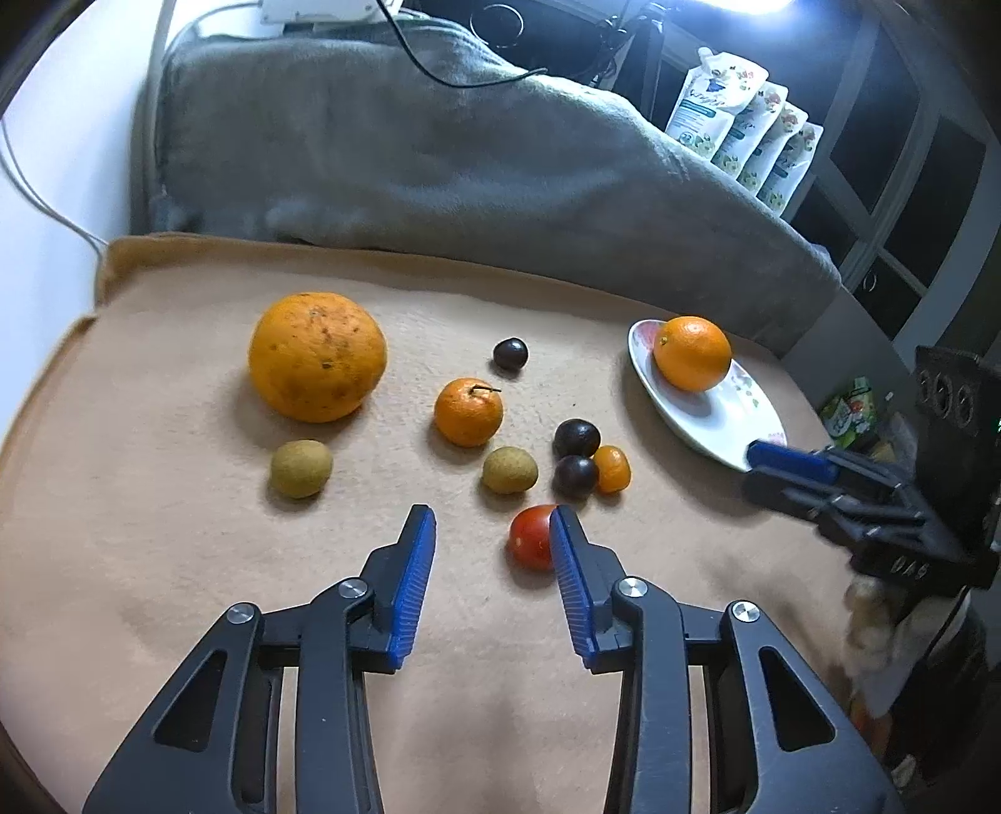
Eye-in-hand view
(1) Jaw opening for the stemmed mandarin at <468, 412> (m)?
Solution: 0.036 m.
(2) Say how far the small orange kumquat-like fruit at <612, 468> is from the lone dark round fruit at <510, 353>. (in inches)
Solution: 4.0 in.
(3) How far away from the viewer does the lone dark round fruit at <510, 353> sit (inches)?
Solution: 10.0 in.
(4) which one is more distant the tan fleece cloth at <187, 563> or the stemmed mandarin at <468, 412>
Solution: The stemmed mandarin.
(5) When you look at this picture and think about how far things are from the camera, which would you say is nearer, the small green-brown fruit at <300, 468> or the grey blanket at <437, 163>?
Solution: The small green-brown fruit.
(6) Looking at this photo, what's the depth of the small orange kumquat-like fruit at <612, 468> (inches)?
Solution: 8.2 in.
